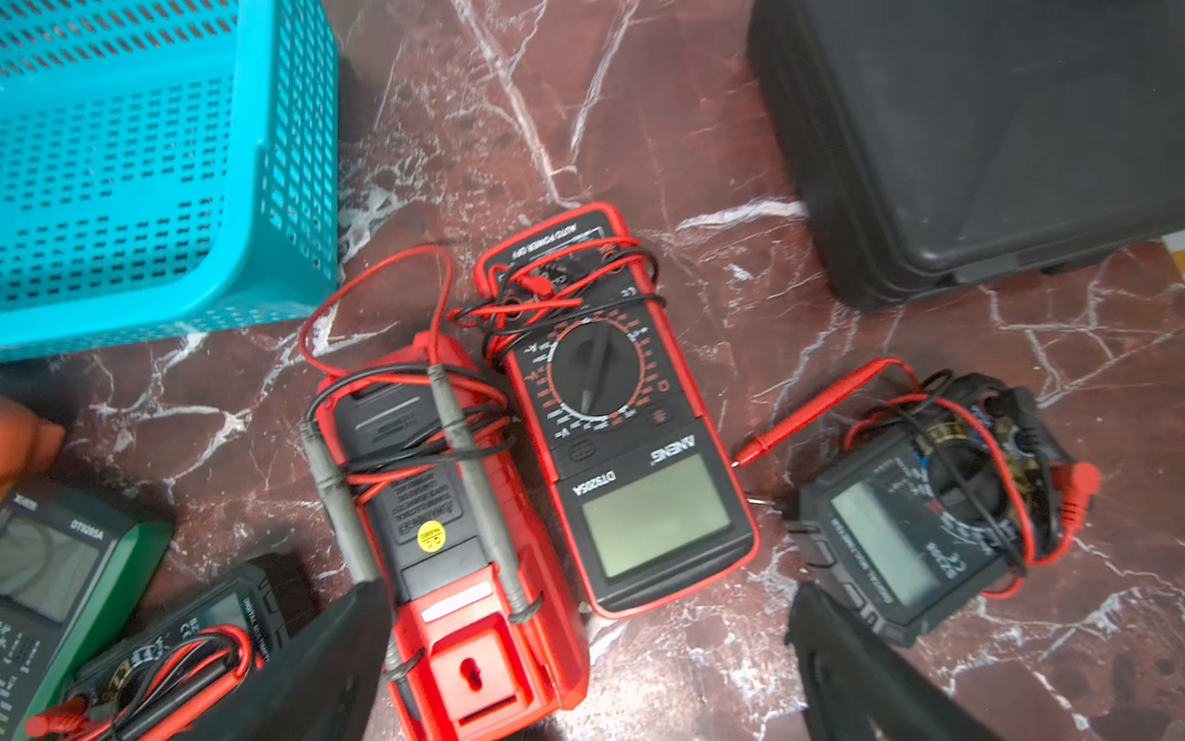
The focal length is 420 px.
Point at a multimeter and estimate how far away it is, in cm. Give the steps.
Location: (656, 518)
Edges: (534, 442), (691, 376)
Span in pixels = √((691 - 534)² + (442 - 376)²) = 170 px
Physical span ≈ 8.3 cm
Distance = focal length × physical span / span in pixels = 420 × 8.3 / 170 = 20.5 cm
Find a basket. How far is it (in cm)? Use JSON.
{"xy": [170, 104], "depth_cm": 30.0}
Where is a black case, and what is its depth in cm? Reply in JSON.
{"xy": [981, 127], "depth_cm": 18.1}
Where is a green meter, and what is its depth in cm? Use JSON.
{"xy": [96, 564], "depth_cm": 21.9}
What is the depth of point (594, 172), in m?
0.27
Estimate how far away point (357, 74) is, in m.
0.29
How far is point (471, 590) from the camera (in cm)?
18.3
